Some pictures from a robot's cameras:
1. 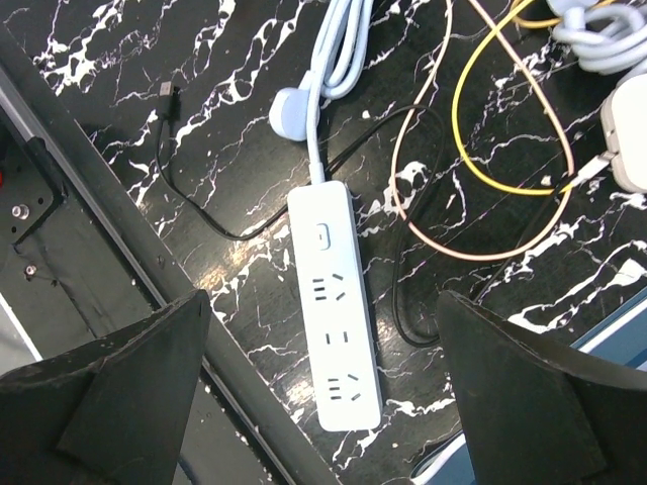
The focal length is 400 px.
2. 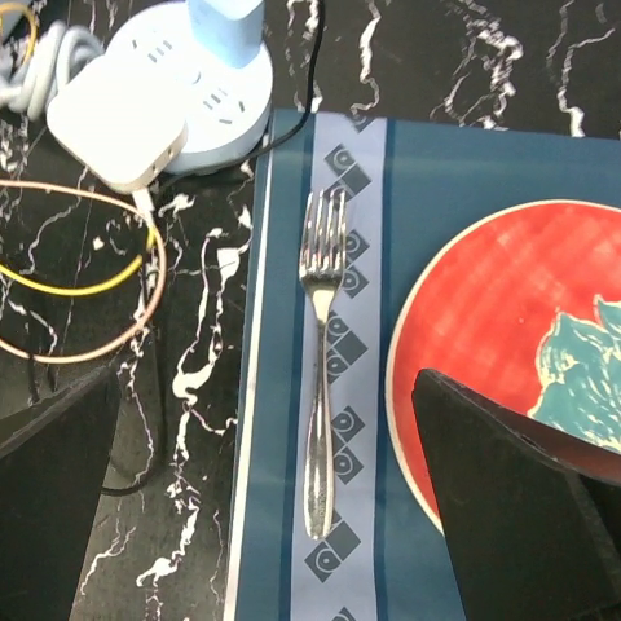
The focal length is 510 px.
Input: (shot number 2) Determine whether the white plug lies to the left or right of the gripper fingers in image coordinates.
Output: left
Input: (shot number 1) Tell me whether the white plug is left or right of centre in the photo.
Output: right
